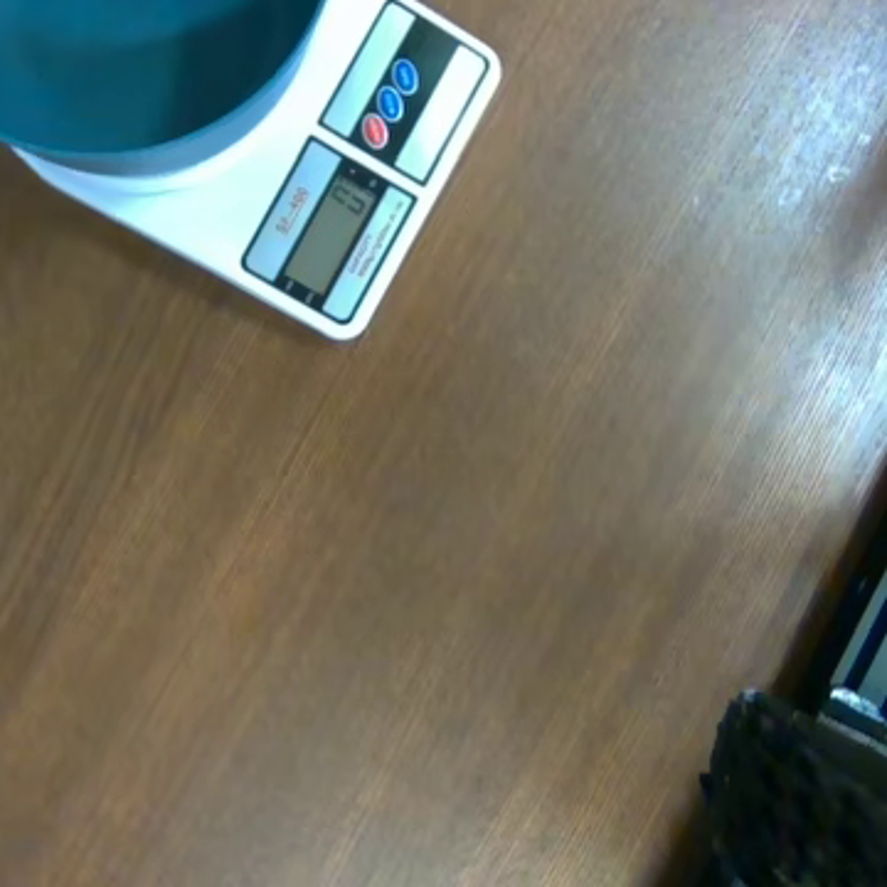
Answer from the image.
Operator: What's the fingertip-to-target distance if the target is the scale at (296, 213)? (in m)
Robot: 0.297 m.
